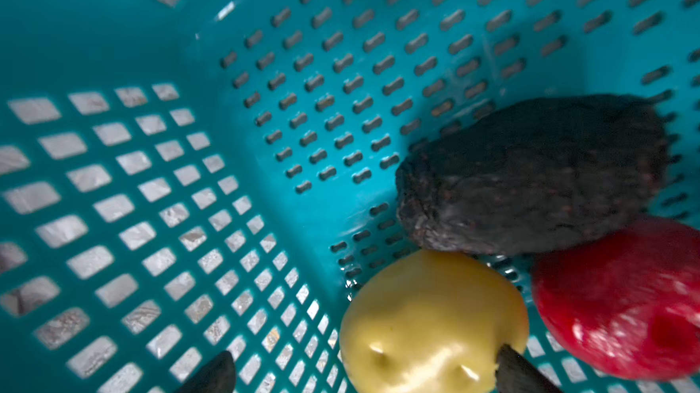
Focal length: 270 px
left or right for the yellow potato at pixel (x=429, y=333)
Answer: right
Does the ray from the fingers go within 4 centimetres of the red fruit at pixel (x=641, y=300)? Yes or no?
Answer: no
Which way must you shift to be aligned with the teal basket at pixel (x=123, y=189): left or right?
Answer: left
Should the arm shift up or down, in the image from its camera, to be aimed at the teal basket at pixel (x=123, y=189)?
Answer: up
